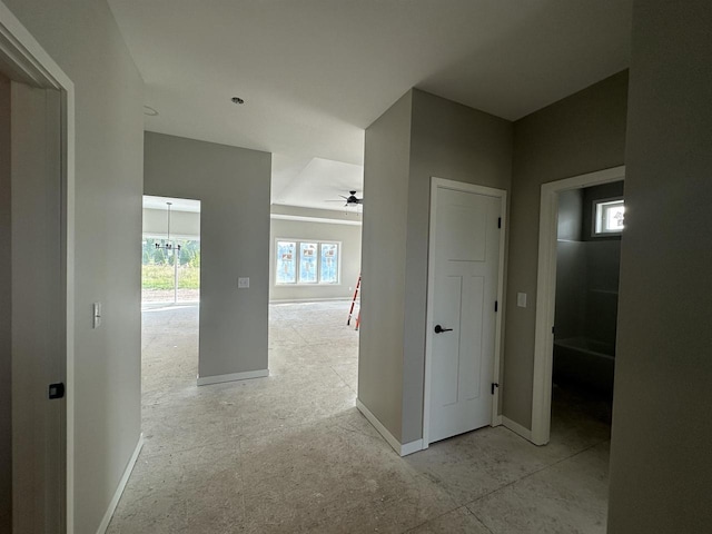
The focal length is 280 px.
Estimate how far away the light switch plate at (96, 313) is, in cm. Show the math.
Opposite edges: (97, 302), (97, 328)
True span ≈ 12.8 cm
Apparent span = 328 - 302 = 26 px
Depth = focal length * true span / apparent span = 280 * 12.8 / 26 = 137.8 cm
